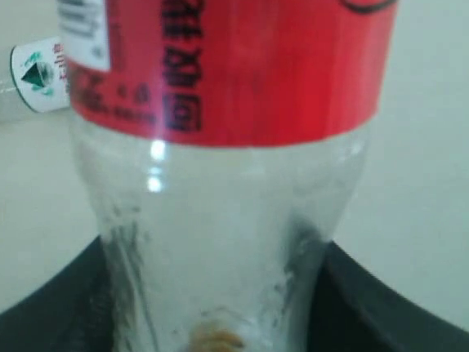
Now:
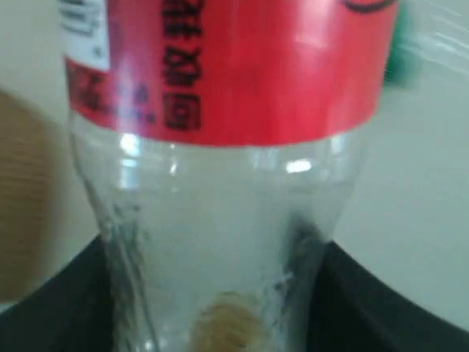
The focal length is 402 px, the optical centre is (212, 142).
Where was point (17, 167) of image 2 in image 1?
out of view
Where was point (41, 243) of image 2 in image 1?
out of view
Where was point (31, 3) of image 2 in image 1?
out of view
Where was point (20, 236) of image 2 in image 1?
out of view
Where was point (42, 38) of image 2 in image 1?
out of view
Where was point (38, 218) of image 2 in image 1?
out of view
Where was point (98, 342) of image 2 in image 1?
on the gripper
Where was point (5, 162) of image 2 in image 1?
out of view
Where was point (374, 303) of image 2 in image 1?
on the gripper
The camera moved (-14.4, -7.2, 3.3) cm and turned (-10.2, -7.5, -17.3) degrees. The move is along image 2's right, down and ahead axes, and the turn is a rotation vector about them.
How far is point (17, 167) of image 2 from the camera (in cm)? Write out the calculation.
In image 1: out of view, so can't triangulate
Depth ≈ 32.2 cm
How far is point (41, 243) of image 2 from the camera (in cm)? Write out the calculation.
In image 1: out of view, so can't triangulate
Depth ≈ 36.2 cm
